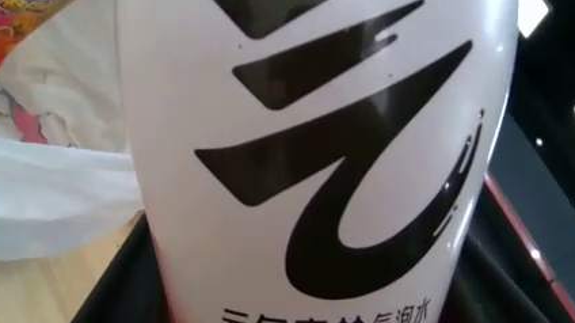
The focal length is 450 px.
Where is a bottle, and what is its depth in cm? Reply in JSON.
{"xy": [316, 83], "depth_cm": 5.6}
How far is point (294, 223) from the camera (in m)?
0.065
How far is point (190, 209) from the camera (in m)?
0.069
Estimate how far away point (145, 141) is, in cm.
6.7
